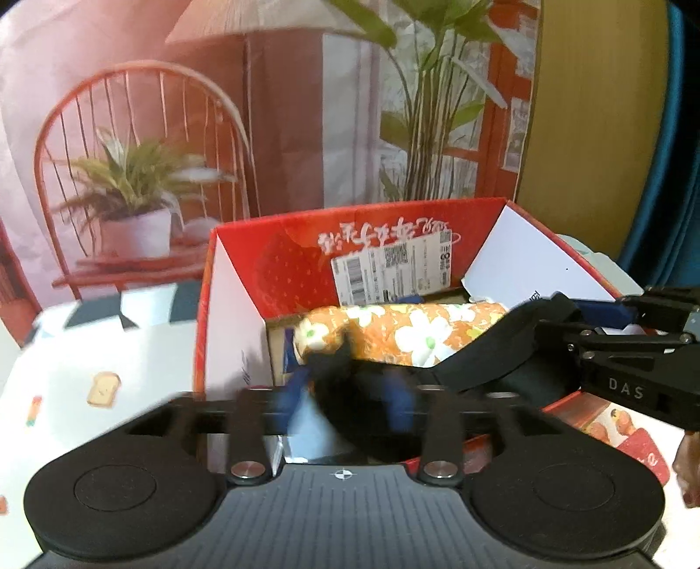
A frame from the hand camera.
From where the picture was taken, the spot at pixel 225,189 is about 47.0 cm away.
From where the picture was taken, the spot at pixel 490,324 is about 26.6 cm away.
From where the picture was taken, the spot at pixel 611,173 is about 45.1 cm away.
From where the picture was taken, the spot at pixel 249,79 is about 37.1 cm away.
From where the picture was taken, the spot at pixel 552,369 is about 15.8 cm away.
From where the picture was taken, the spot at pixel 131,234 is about 46.6 cm away.
